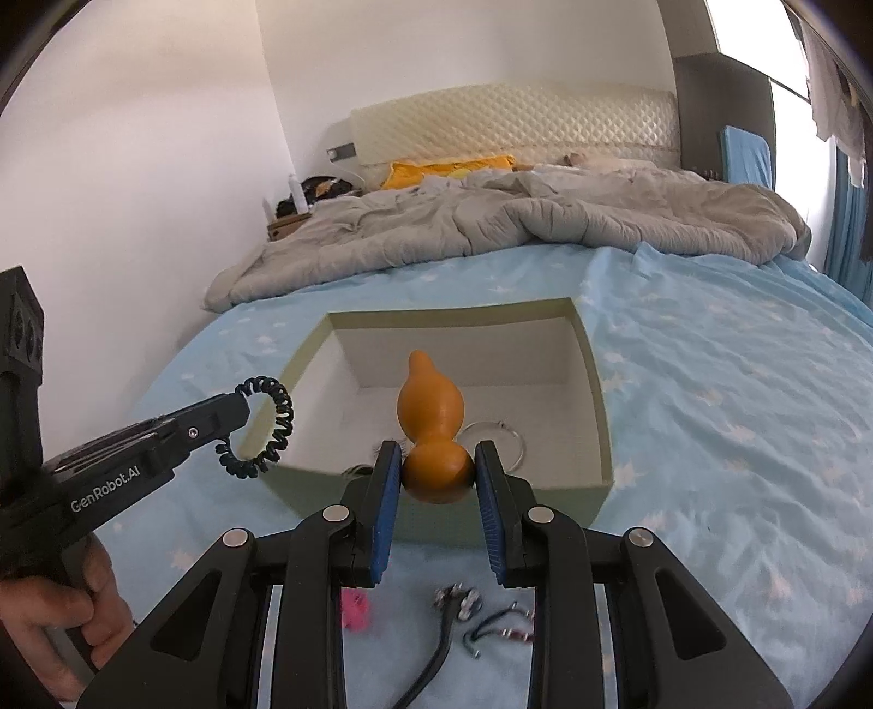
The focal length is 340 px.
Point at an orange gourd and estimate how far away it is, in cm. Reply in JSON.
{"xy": [431, 415], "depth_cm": 12.9}
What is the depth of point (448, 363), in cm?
33.5
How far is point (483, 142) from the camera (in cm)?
134.4
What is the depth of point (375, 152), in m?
1.464
